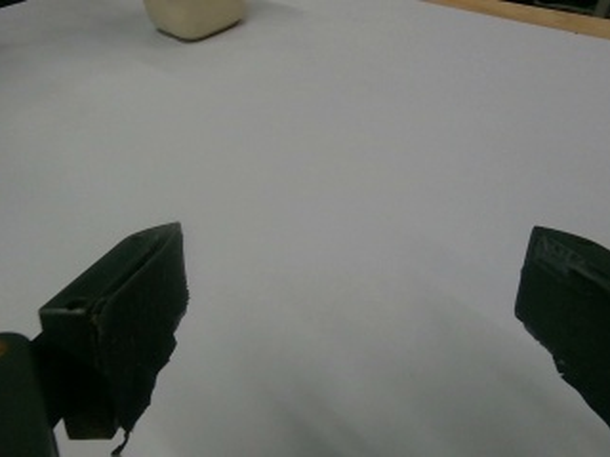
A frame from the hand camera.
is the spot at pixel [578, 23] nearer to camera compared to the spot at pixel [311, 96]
Nope.

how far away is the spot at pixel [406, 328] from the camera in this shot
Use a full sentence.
By my estimate, the spot at pixel [406, 328] is 173 mm from the camera.

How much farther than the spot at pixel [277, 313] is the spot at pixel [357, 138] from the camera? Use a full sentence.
Taking the spot at pixel [277, 313] as the reference, the spot at pixel [357, 138] is farther away by 86 mm.

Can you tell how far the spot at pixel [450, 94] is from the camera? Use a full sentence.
The camera sees the spot at pixel [450, 94] at a depth of 295 mm.

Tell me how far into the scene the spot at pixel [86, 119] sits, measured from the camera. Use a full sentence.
In this image, the depth of the spot at pixel [86, 119] is roughly 314 mm.

